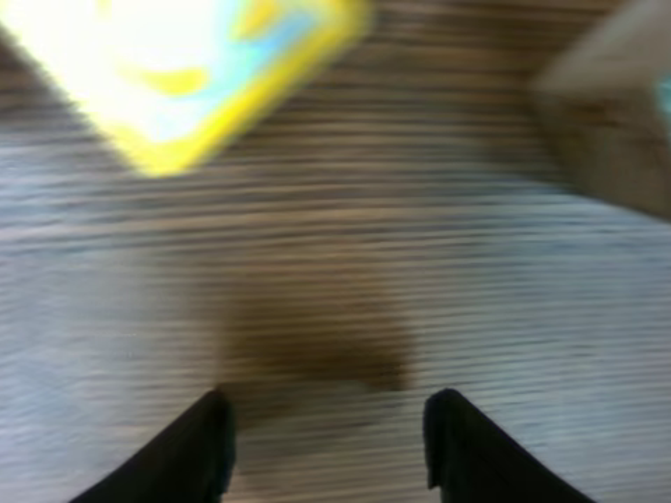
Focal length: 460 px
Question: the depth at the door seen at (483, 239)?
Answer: not found

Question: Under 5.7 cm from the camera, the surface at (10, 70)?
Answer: nope

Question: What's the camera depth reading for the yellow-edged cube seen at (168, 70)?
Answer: about 4.9 cm

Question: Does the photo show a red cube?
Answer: nope

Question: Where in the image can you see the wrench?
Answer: can't see any wrench

